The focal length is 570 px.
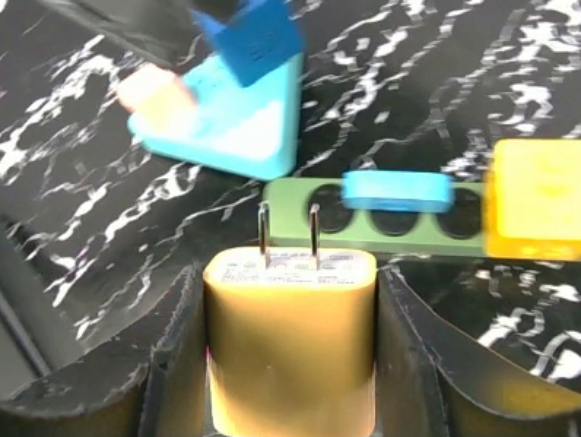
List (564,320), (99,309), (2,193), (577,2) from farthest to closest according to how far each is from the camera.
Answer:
(2,193) → (577,2) → (564,320) → (99,309)

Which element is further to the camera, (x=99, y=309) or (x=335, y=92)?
(x=335, y=92)

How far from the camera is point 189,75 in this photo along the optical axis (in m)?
0.456

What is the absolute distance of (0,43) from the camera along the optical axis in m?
0.541

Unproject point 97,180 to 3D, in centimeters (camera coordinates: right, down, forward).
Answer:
(-16.2, -3.2, 48.0)

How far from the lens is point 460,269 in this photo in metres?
0.405

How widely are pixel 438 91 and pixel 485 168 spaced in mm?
73

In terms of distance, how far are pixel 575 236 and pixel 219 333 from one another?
0.817 ft

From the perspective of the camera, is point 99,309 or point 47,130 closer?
point 99,309

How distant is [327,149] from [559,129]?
175mm

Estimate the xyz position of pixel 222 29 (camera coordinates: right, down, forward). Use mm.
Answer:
(-46, -126, 382)

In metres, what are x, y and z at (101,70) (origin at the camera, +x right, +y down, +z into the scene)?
(-0.169, -0.132, 0.510)

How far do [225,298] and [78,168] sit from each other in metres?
0.396

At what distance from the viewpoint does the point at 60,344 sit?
0.095 metres

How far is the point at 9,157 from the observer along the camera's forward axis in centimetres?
50.2

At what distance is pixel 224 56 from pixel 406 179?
0.528ft

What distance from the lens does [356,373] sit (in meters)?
0.134

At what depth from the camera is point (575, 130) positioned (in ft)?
1.373

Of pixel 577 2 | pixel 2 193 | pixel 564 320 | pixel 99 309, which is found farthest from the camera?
pixel 2 193

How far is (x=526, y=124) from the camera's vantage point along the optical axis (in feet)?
1.399

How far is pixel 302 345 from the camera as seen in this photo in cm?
13.1

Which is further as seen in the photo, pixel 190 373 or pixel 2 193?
pixel 2 193
